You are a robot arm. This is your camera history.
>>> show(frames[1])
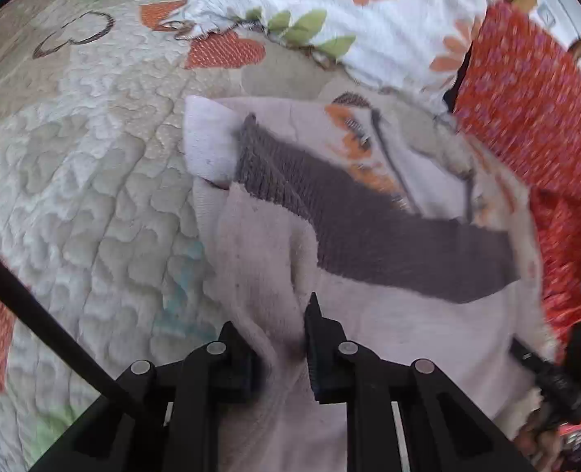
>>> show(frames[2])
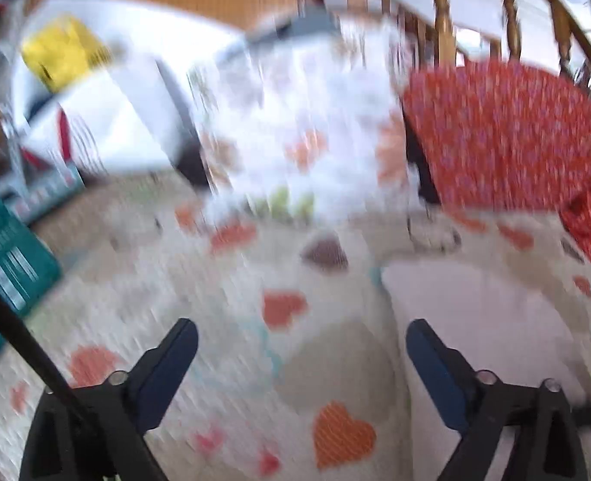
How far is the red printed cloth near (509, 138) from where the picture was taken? 0.419 m.
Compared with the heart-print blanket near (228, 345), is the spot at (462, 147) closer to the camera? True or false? False.
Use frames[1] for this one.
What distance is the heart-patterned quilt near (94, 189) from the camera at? 0.111 m.
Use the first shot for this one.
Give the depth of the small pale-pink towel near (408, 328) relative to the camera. 0.136 m.
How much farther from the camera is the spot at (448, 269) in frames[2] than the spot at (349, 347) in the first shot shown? 0.248 m.
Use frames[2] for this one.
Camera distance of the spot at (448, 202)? 0.540 m.
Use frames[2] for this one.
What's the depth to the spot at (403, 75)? 0.416 m.
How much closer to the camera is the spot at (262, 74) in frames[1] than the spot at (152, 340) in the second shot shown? 0.051 m.
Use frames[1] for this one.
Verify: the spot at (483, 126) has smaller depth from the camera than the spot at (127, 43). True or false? False.
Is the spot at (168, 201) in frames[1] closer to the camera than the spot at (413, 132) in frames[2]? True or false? True.
